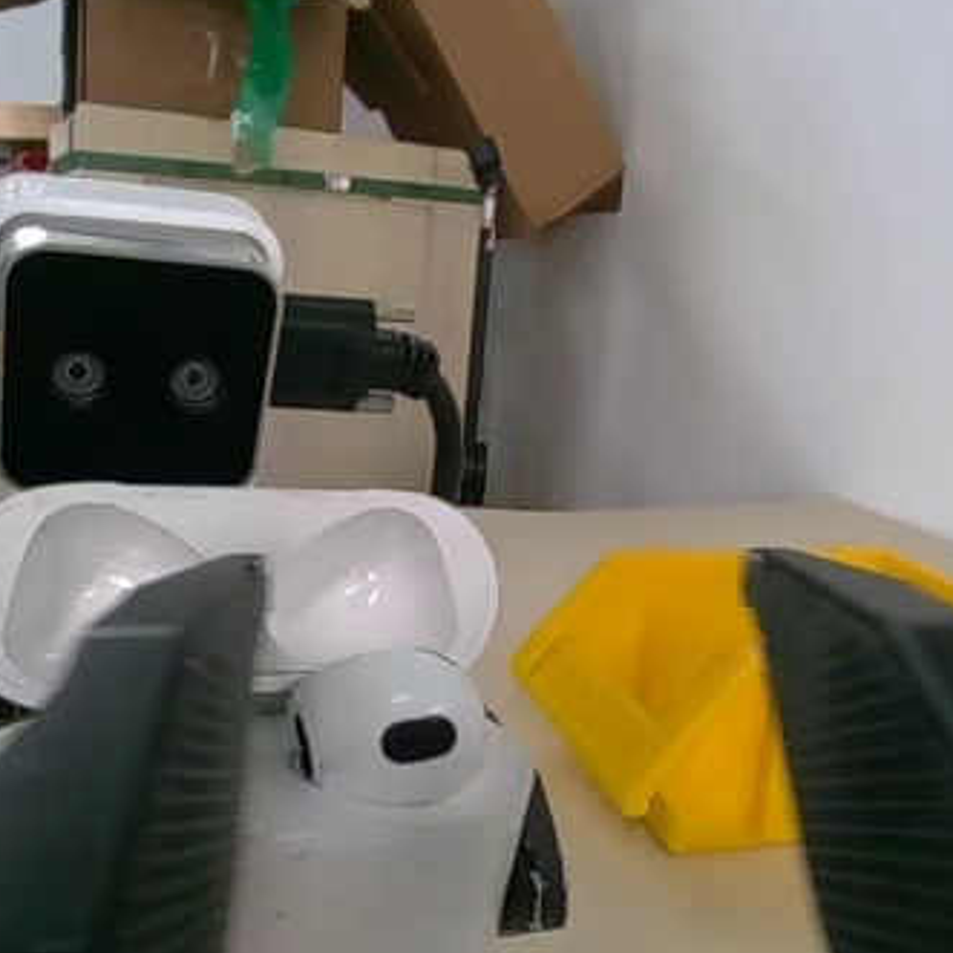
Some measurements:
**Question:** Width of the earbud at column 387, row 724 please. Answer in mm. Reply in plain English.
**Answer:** Side to side, the width of the earbud at column 387, row 724 is about 18mm.

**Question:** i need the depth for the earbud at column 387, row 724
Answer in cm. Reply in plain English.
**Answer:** The earbud at column 387, row 724 lies at roughly 10.3cm from the camera.

